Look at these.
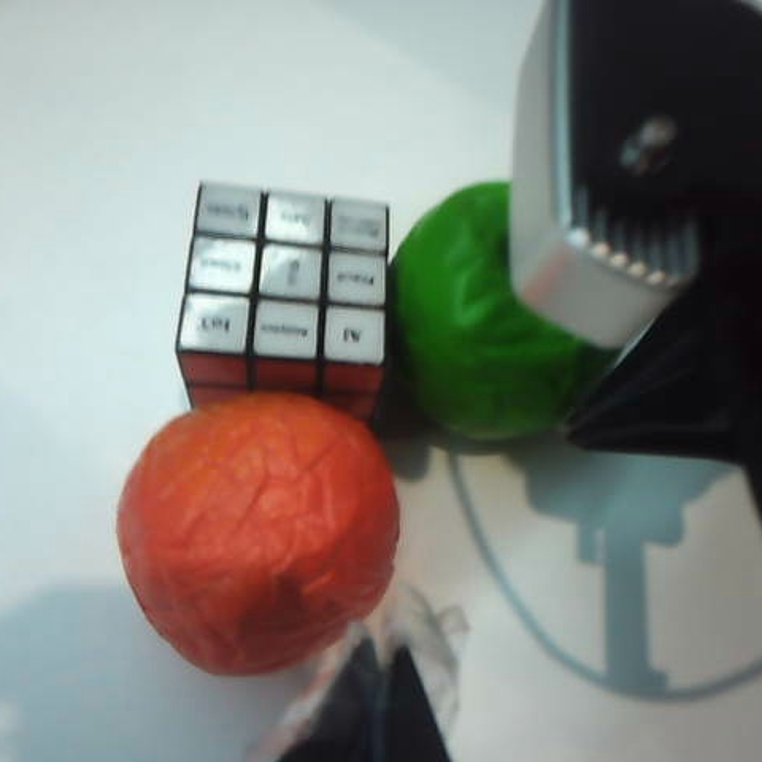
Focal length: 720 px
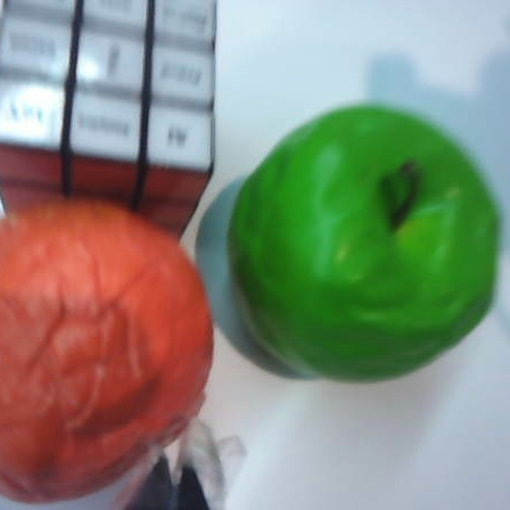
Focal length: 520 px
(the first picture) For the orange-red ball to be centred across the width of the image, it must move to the right.
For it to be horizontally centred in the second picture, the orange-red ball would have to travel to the right.
